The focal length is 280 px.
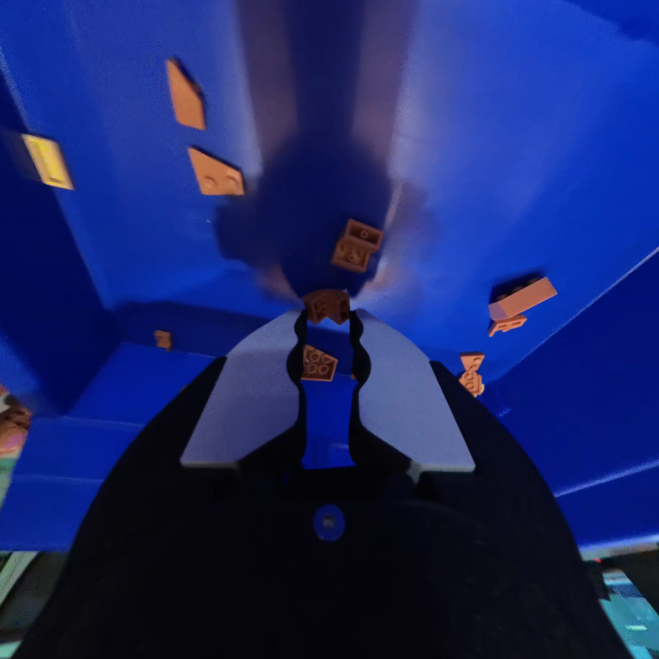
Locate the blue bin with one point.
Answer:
(499, 142)

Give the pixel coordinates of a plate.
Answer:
[216,173]

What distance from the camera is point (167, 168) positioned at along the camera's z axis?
0.346ft

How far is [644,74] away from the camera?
3.45 inches

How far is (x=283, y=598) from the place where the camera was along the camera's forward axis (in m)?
0.04

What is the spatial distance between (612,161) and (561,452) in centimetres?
15.2

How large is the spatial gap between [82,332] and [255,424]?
0.433ft

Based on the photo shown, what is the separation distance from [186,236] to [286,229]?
46 mm

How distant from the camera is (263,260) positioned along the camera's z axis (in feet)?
0.44

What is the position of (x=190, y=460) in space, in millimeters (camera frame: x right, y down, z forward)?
(-32, 30, 63)

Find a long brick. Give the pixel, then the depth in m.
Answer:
[522,298], 0.143 m

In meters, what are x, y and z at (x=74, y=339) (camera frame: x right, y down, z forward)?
(-0.128, 0.005, 0.139)

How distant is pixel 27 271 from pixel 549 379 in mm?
272

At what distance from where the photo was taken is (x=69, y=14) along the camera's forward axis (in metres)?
0.08

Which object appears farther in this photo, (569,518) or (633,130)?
(569,518)

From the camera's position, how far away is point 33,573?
0.48m

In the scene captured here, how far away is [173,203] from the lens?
0.12 meters

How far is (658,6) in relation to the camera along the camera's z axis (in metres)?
0.07

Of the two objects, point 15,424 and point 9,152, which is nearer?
point 9,152

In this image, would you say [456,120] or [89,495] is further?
[89,495]

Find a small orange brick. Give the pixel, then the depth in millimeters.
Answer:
[326, 309], 142 millimeters
